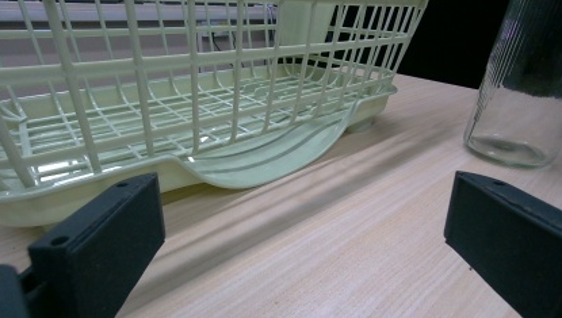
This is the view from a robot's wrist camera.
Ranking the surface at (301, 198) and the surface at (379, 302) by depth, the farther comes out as the surface at (301, 198).
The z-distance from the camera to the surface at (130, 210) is 7.3 cm.
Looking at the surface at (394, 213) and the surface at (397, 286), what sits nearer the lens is the surface at (397, 286).
